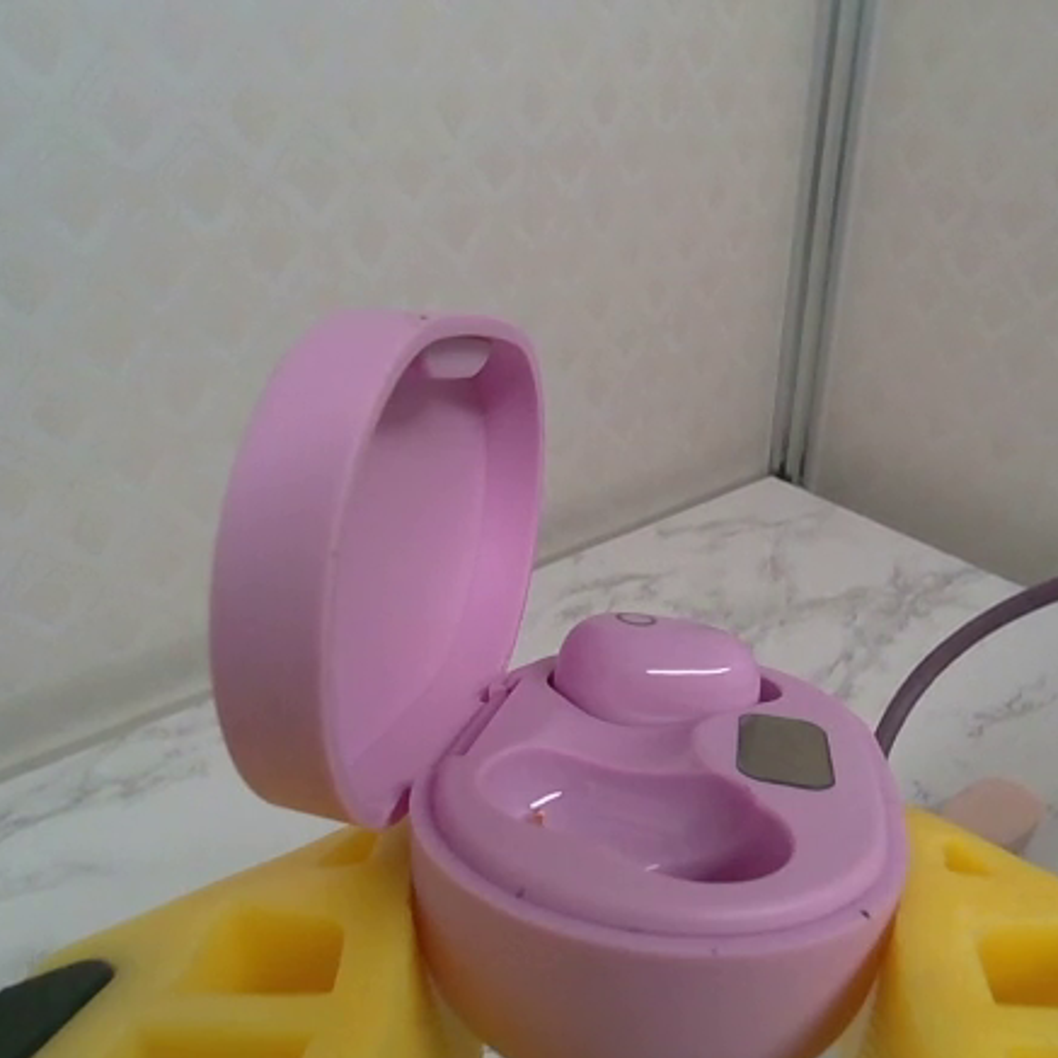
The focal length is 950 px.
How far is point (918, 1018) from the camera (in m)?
0.063
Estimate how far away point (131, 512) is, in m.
0.551
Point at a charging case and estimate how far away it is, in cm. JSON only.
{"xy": [654, 921], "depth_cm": 6.5}
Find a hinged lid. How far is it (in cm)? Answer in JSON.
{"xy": [364, 582], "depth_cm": 9.3}
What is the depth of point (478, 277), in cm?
64.7
